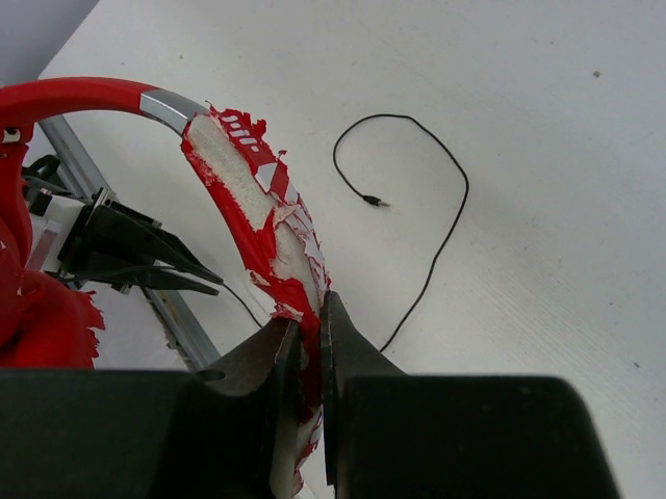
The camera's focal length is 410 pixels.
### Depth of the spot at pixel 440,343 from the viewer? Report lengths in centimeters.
38.7 centimetres

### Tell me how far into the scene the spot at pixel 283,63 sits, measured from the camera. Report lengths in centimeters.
52.2 centimetres

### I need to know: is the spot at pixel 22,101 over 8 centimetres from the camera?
Yes

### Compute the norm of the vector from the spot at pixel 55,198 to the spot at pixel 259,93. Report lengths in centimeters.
30.2 centimetres

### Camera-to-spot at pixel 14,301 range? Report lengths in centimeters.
14.3 centimetres

